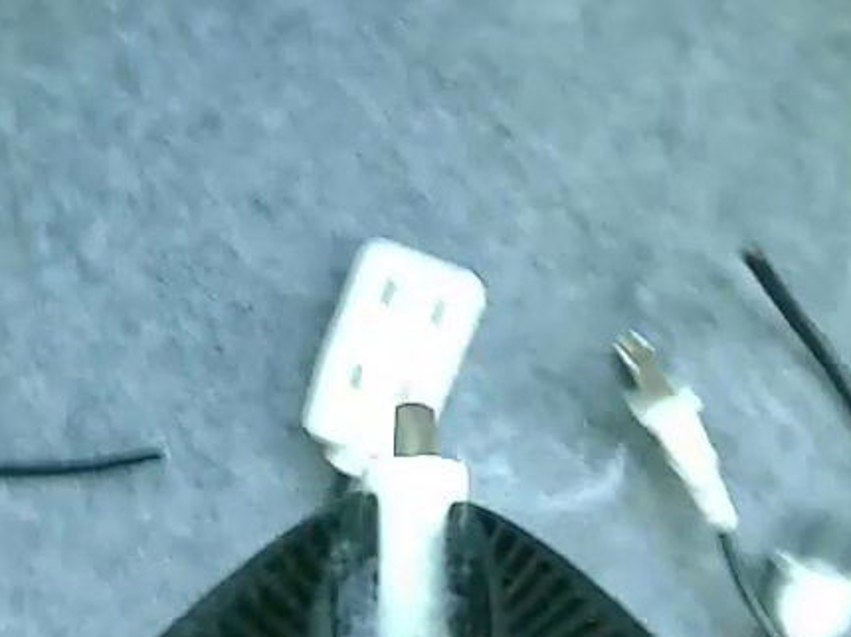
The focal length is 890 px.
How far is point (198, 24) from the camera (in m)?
0.210
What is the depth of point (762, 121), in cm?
21.9
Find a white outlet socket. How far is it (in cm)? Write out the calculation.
Pixel: (398, 345)
Edges: (352, 450), (430, 255)
Span in pixels = √((430 - 352)² + (450 - 255)²) = 210 px
Actual span ≈ 5.0 cm
Distance from the camera = focal length × actual span / span in pixels = 890 × 5.0 / 210 = 21.2 cm
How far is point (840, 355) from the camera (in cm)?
23.0
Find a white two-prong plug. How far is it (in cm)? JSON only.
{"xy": [406, 572], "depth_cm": 12.5}
